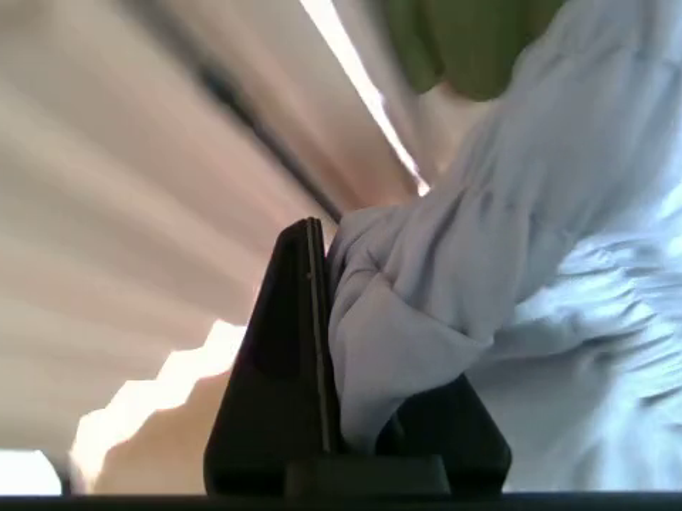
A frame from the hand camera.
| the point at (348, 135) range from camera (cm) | 92 |
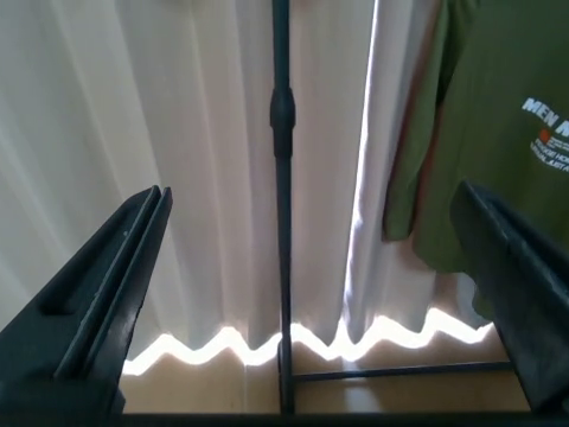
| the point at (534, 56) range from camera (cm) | 51 |
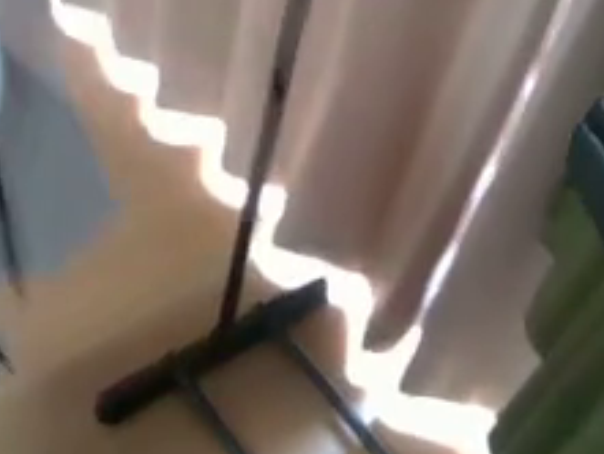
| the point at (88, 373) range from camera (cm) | 121 |
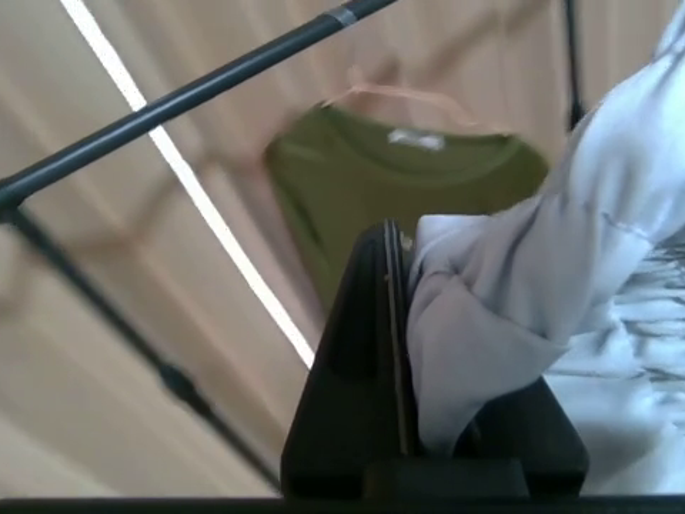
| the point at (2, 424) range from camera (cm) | 70 |
